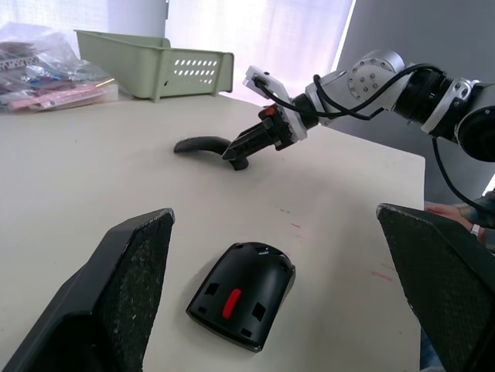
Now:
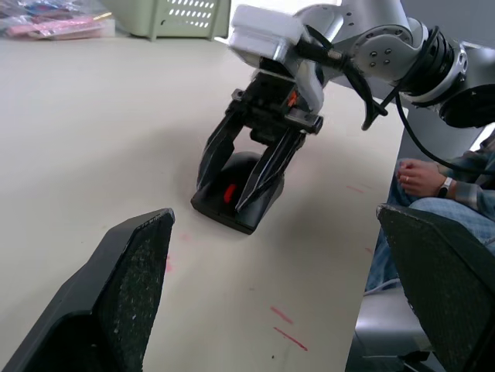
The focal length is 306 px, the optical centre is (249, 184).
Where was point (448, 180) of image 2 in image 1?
[476, 227]
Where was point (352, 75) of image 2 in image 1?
moved
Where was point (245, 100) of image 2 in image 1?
moved
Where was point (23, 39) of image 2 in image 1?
[24, 112]
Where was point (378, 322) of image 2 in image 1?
out of view
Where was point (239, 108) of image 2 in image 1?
moved
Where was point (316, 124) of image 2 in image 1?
moved
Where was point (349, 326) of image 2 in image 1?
out of view
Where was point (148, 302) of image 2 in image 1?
on the gripper
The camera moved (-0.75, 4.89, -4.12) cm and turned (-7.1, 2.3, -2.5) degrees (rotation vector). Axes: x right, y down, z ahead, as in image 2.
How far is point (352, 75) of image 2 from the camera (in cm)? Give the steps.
Match in image 1: it moved, so can't triangulate
Depth ≈ 19.5 cm
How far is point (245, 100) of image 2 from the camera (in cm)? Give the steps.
Match in image 1: it moved, so can't triangulate
Depth ≈ 24.3 cm
